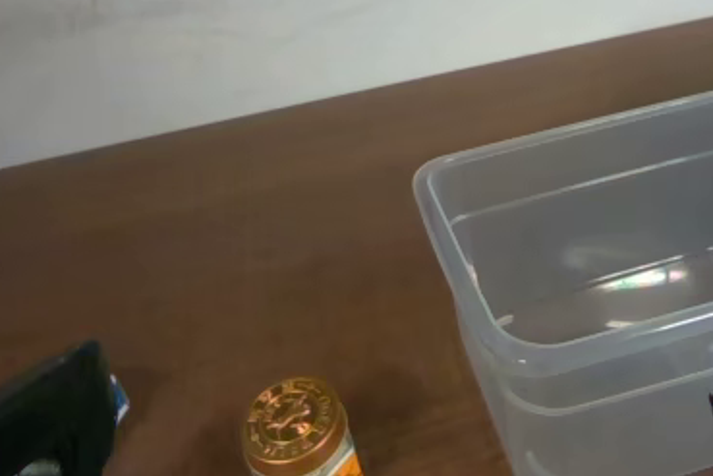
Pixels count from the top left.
| the jar near 300,457 distance from viewpoint | 8.9 inches |
| hand-cam up/down offset from the gripper's centerline to the jar near 300,457 | 5.0 inches down |
| lens-to-container near 640,227 distance | 13.4 inches |
| the container near 640,227 lateral side relative to the gripper | right |
| sideways alignment to the jar near 300,457 | 1.7 inches left |
